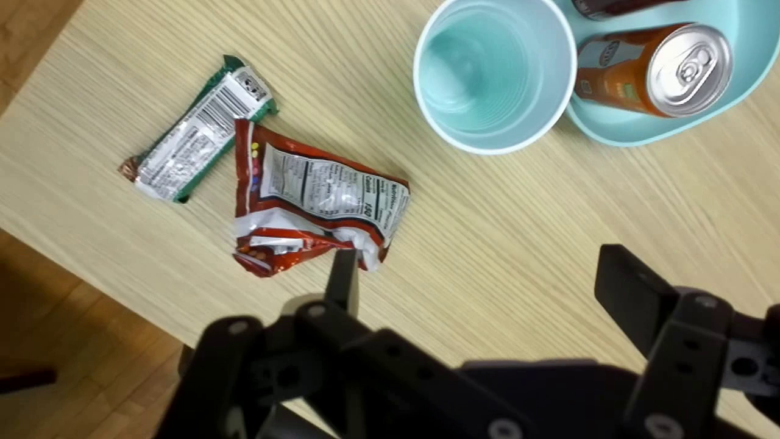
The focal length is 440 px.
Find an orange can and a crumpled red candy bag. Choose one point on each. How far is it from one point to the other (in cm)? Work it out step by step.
Orange can: at (645, 71), depth ≈ 26.8 cm
Crumpled red candy bag: at (323, 195), depth ≈ 32.6 cm
Offset across the image ≈ 21.5 cm
Depth offset = 32.6 - 26.8 = 5.8 cm
Distance = √(offset across the image² + depth offset²) = √(21.5² + 5.8²) = 22.3 cm
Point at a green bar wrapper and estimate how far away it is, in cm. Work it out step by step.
Position in the image: (202, 132)
Edge pixels: (149, 195), (257, 74)
Apparent span = √((257 - 149)² + (195 - 74)²) = 162 px
True span ≈ 12.7 cm
Depth = focal length × true span / apparent span = 440 × 12.7 / 162 = 34.5 cm
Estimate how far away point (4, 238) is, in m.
1.075
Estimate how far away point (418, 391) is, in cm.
7.7
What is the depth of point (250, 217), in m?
0.302
